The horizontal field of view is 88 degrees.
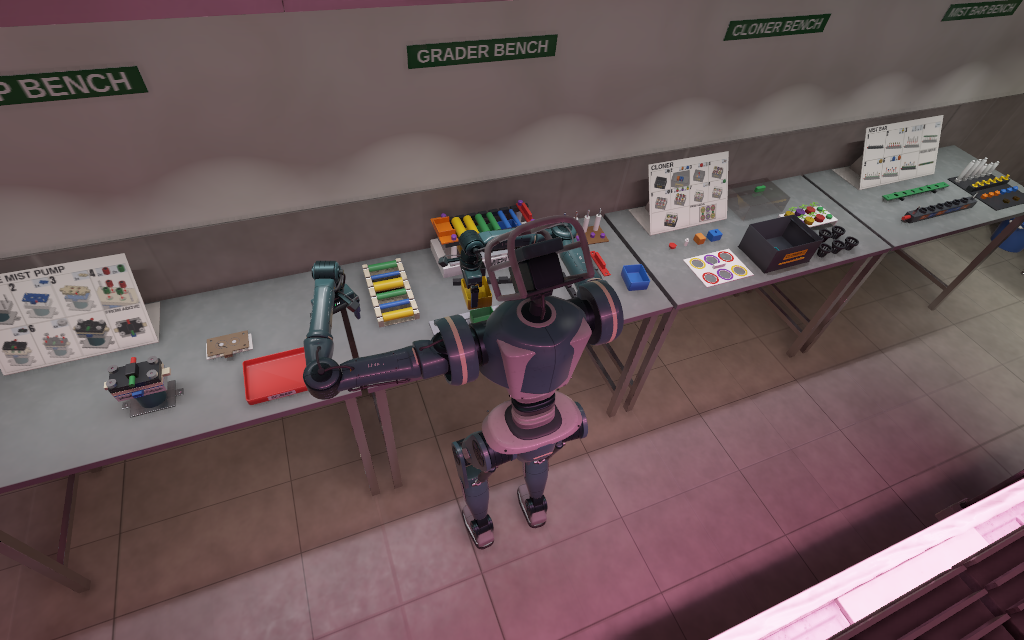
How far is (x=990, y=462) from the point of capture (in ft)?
8.829

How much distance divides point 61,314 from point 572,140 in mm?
1810

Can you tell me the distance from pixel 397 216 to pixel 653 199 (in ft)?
3.568

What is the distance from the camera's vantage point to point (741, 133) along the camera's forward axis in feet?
7.825

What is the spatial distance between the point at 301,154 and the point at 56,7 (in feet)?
2.823

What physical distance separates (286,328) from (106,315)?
0.527 meters

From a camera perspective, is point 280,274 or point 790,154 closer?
point 280,274

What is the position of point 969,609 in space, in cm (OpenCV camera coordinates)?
(34.0, 21.5, 39.3)

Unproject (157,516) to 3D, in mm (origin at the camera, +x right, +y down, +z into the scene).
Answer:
(-1474, 817, 2195)

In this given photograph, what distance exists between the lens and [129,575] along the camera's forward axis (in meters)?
2.043

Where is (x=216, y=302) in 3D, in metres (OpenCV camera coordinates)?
(-1.052, -0.062, 1.879)

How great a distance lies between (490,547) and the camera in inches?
87.37

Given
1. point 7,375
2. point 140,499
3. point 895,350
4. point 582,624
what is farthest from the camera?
point 895,350

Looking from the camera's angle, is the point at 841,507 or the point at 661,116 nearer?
the point at 661,116

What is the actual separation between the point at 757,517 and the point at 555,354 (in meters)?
1.697

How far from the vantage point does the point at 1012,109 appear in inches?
121.86

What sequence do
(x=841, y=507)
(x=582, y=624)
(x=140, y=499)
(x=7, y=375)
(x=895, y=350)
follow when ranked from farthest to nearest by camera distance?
(x=895, y=350) > (x=841, y=507) > (x=140, y=499) > (x=582, y=624) > (x=7, y=375)

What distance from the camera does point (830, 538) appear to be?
2.362 metres

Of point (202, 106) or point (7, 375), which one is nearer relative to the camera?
point (202, 106)

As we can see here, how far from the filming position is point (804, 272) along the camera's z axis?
89.09 inches

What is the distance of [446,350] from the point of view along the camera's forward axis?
1314 mm

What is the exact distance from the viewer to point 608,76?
1907 millimetres

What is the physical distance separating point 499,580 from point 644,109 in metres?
1.968
